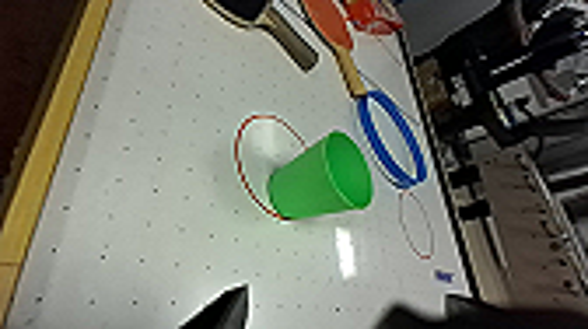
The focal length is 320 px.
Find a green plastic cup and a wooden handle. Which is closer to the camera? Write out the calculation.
Green plastic cup: at (320, 187), depth ≈ 27.6 cm
Wooden handle: at (348, 68), depth ≈ 56.1 cm
Comparison: 27.6 < 56.1
Closer: green plastic cup
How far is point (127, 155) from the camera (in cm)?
23.5
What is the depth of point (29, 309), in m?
0.17
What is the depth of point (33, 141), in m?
0.18
